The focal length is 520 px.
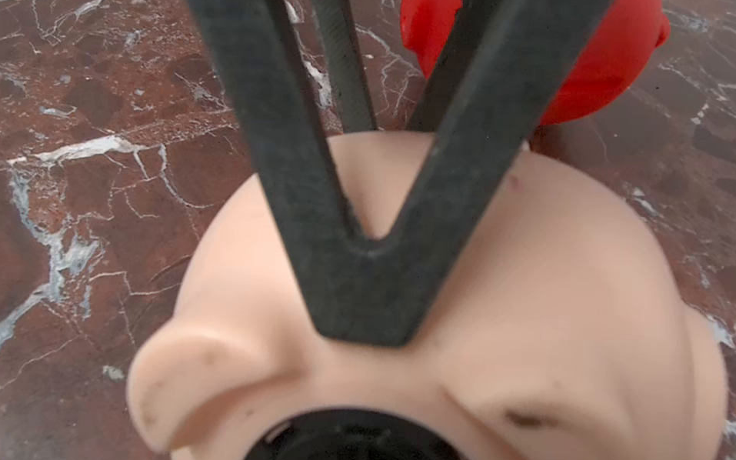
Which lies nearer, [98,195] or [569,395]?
[569,395]

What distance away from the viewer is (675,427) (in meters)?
0.09

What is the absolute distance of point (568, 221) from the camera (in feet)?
0.31

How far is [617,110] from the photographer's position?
1.000 feet

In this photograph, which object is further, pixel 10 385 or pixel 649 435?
pixel 10 385

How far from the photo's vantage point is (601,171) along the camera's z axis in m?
0.27

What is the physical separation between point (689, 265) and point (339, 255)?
0.722 ft

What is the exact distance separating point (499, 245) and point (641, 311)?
2.7cm

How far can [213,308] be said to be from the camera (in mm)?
78

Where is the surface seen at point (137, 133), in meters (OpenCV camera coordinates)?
(-0.108, -0.043, 0.237)

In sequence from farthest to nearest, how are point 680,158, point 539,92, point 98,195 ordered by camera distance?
point 680,158
point 98,195
point 539,92

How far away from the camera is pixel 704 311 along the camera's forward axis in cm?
22.0

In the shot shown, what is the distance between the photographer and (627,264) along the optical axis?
9.5 cm

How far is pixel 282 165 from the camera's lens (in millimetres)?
68

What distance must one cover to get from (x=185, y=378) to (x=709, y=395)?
0.10 meters

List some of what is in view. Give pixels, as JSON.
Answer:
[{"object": "red piggy bank", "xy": [603, 60]}]

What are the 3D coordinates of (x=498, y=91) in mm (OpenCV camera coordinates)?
(15, -15, 61)

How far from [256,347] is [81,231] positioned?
15.9cm
